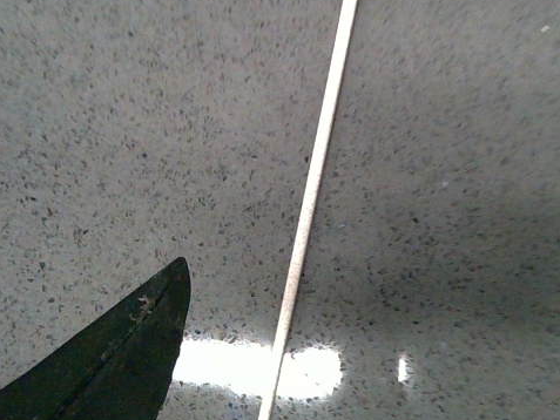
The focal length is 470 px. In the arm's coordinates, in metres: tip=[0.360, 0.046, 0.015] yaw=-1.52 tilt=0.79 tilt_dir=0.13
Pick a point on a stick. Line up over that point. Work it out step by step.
Stick: pixel (312, 190)
Where the gripper would land: (370, 283)
Offset right in the picture ≈ -0.028 m
Offset up in the picture ≈ 0.042 m
Picture right, in the arm's axes = (cos(yaw), sin(yaw)) = (cos(-1.52), sin(-1.52)) = (0.051, -0.999)
Picture up, in the arm's axes = (-sin(yaw), cos(yaw)) = (0.999, 0.051)
Move = offset right * picture right + offset up * picture up = -0.028 * (0.051, -0.999) + 0.042 * (0.999, 0.051) = (0.041, 0.030) m
Target = tip + move = (0.360, 0.046) + (0.041, 0.030) = (0.401, 0.076) m
Length of the move = sqrt(0.041^2 + 0.030^2) = 0.051 m
Already lined up (within 0.02 m)? 0.051 >= 0.02, so no
